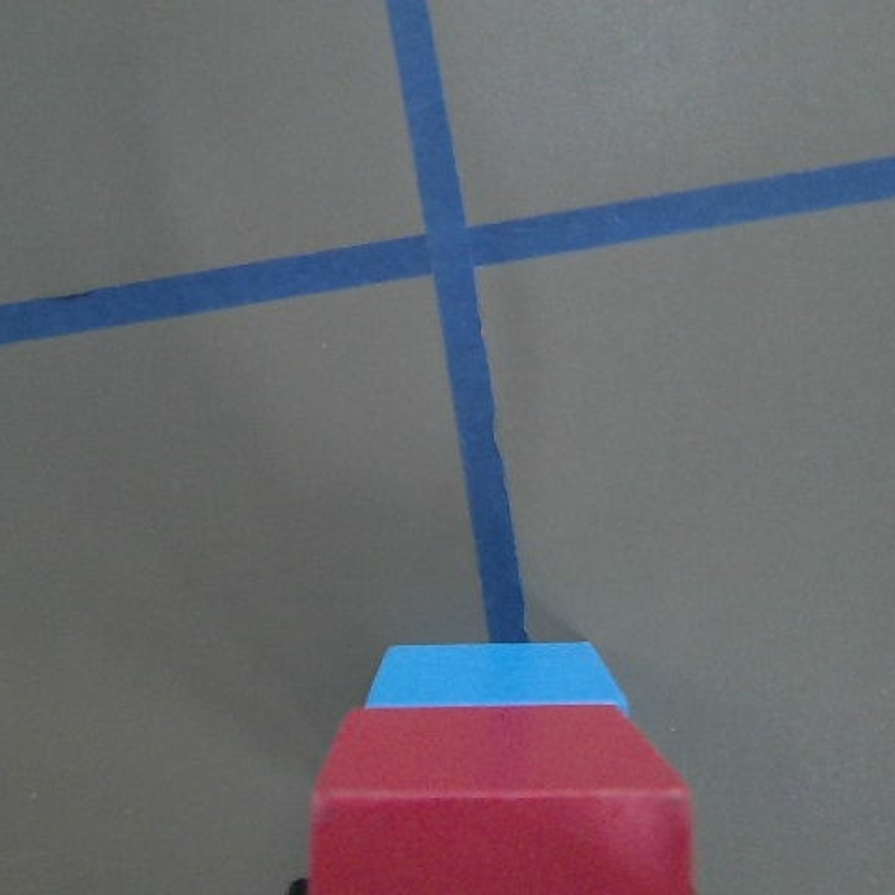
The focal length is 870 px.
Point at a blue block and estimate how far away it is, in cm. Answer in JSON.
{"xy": [515, 679], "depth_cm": 17.9}
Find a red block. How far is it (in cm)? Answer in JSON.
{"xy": [541, 800], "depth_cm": 11.8}
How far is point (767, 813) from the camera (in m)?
0.212
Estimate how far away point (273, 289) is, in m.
0.216
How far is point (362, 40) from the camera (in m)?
0.214
